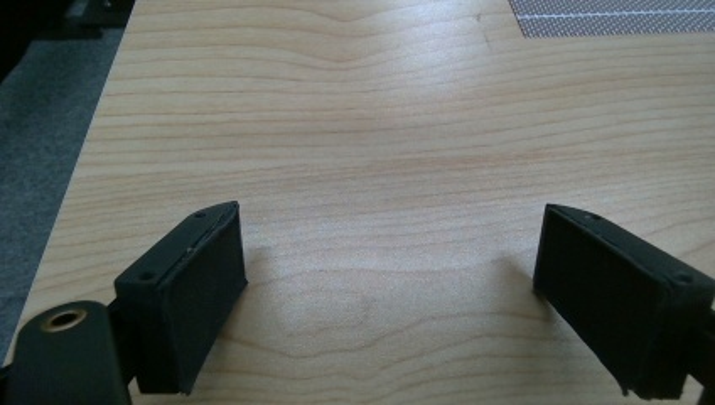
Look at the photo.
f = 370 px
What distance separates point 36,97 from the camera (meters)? Looks like 1.004 meters.
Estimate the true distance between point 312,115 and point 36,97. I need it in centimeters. Around 126.3 centimeters, point to point.
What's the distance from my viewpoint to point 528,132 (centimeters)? Estimated at 12.7 centimeters.
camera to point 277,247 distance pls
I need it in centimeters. Close to 10.6 centimeters.
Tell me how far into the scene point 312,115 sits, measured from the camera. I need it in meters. 0.129 meters, roughly.
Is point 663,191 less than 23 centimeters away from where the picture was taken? Yes.
